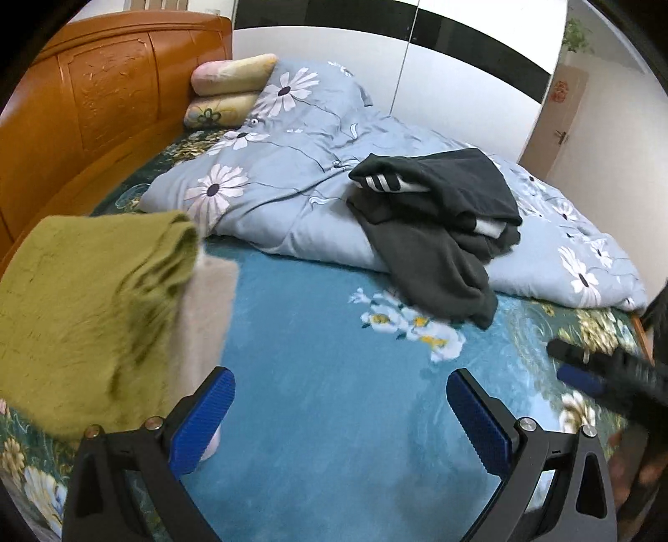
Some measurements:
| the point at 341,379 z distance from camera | 30.8 centimeters. |
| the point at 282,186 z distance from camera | 44.2 centimeters. |
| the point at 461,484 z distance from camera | 22.4 centimeters. |
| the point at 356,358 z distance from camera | 33.0 centimeters. |
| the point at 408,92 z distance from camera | 117.5 centimeters. |
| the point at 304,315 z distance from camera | 36.0 centimeters. |
